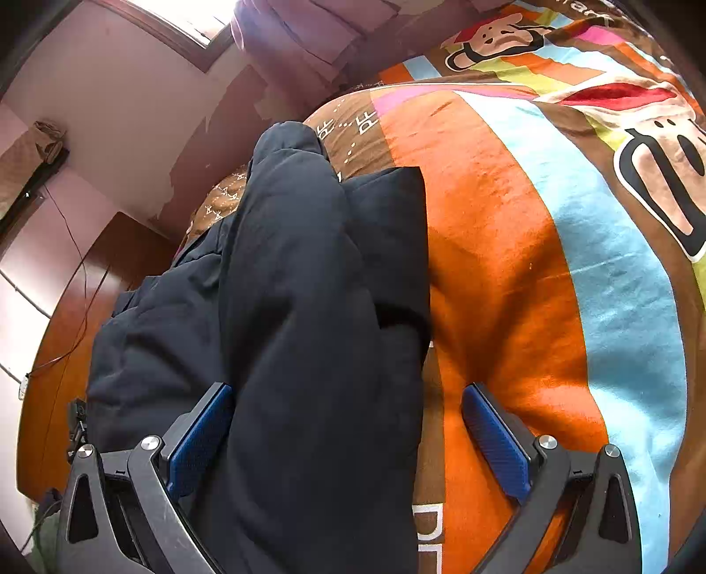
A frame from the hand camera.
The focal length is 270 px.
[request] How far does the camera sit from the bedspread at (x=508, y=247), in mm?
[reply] Roughly 89 millimeters.
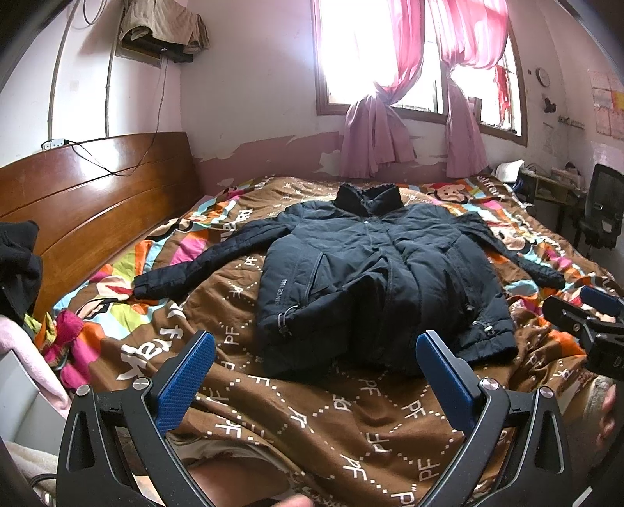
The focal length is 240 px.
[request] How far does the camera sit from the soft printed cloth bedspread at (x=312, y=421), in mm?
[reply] Roughly 208 millimeters.
